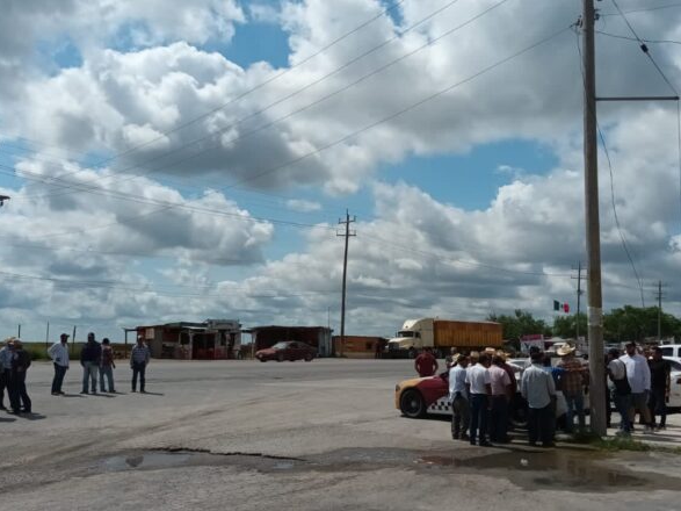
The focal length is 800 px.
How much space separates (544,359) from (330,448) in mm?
3779

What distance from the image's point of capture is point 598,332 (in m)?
13.4

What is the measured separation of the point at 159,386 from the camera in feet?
81.1

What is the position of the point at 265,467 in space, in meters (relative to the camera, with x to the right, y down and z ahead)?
(-1.00, 2.81, 10.66)

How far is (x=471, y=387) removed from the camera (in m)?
12.7

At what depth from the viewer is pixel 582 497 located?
852 centimetres

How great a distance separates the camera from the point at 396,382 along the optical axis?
28.3 meters

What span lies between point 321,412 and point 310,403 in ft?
6.89

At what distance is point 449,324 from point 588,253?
49.1 meters

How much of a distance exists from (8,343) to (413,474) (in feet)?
35.9

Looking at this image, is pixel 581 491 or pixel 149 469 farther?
pixel 149 469

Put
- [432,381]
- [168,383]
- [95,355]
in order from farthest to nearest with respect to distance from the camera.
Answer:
[168,383]
[95,355]
[432,381]

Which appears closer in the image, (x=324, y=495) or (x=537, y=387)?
(x=324, y=495)

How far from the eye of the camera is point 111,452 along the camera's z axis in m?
12.2

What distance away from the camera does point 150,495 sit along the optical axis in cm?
865

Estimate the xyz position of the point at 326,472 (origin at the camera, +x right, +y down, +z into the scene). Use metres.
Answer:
(-0.18, 2.75, 10.21)

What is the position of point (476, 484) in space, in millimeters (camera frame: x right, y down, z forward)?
(1563, 2638, 9211)

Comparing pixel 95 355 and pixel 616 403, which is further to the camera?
pixel 95 355

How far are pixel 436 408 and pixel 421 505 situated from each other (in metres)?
7.89

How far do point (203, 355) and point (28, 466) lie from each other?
46355 millimetres

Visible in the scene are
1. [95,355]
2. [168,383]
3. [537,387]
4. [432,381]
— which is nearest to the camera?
[537,387]

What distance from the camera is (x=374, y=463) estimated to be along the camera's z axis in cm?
1081

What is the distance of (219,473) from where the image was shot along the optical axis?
1016 centimetres
